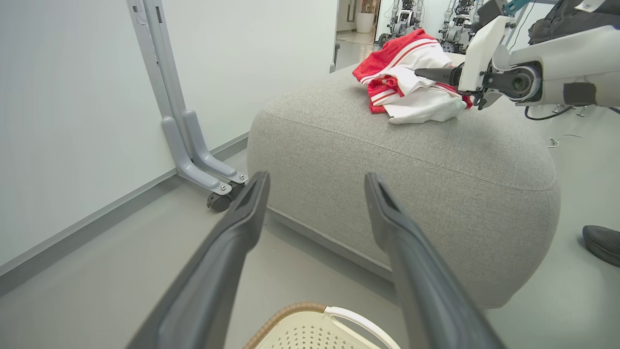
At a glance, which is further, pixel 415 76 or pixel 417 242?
pixel 415 76

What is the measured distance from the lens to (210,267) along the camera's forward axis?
6.4 cm

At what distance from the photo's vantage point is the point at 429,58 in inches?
14.87

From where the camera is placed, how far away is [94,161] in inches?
20.63

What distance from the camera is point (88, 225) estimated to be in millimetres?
612

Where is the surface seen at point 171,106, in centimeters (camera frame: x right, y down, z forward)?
(-38.7, -16.9, 65.3)

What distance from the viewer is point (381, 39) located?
354.5 cm

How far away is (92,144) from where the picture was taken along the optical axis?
512 mm

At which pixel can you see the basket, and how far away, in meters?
(334, 315), 0.329 meters

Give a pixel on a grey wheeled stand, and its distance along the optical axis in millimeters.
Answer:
(193, 154), 745 millimeters

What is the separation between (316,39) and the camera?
1164 mm

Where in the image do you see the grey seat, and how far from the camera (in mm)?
[412,160], 347 mm

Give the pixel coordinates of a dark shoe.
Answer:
[603, 243]

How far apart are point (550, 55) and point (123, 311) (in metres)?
0.785

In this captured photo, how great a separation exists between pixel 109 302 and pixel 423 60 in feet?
2.451

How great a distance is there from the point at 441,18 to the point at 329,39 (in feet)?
9.876

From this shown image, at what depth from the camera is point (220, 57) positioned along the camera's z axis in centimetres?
73.3

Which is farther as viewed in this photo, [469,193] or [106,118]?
[106,118]

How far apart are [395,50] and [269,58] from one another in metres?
0.632

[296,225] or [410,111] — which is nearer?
[410,111]

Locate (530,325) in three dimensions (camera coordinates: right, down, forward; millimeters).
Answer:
(448, 323, 456)
